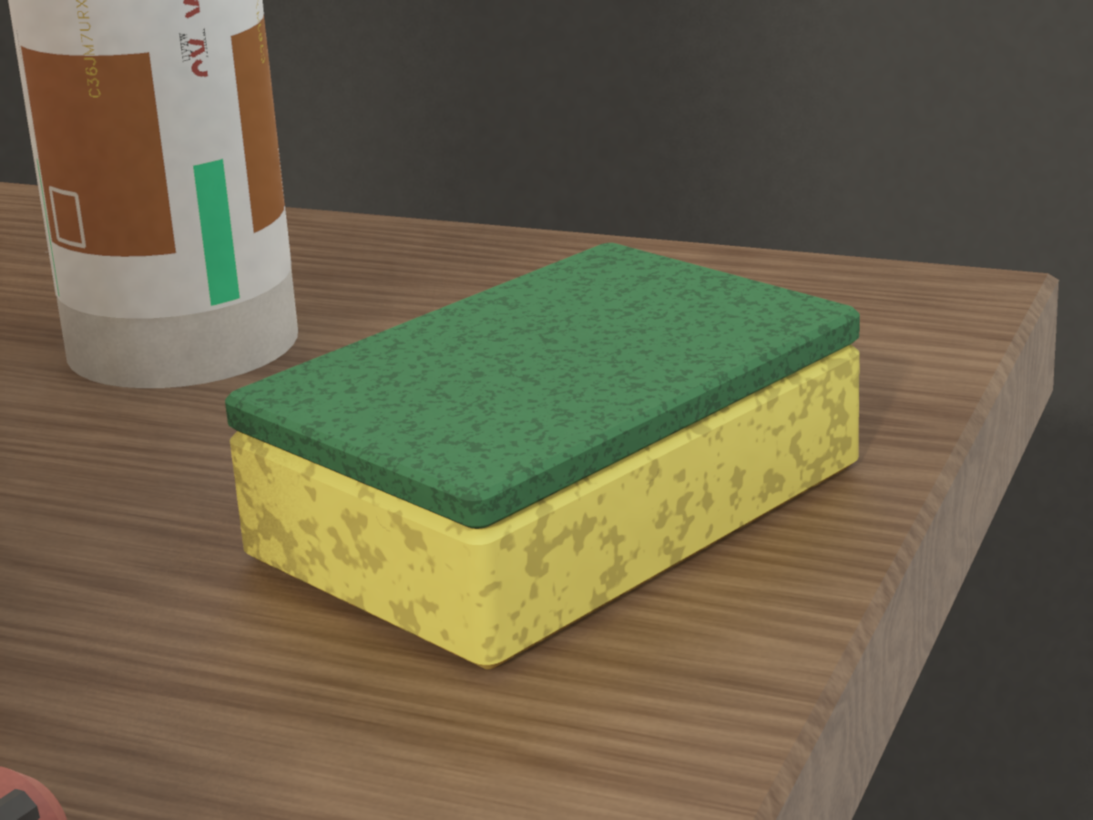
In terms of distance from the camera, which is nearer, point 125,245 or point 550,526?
point 550,526

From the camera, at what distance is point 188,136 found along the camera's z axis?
0.387 metres

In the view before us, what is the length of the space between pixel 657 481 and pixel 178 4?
0.137 metres

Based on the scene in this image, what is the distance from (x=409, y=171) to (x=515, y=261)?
1.092 ft

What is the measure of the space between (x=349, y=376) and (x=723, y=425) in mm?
61

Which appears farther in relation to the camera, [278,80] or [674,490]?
[278,80]

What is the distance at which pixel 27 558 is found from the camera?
341 millimetres

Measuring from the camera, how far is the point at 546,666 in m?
0.300

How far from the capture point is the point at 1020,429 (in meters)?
0.415

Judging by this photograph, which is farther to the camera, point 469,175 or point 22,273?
point 469,175

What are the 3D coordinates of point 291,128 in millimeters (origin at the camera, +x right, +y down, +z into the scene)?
(-101, -111, 801)

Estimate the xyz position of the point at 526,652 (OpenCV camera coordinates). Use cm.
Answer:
(-0.3, 3.6, 30.4)

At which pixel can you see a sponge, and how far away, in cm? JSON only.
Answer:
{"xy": [544, 444], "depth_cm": 30.1}

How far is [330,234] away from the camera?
0.487 meters

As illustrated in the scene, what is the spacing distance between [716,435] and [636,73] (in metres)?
0.430

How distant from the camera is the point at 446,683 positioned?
0.297 metres

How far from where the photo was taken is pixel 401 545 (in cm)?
30.2

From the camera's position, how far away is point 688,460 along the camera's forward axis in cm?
31.9
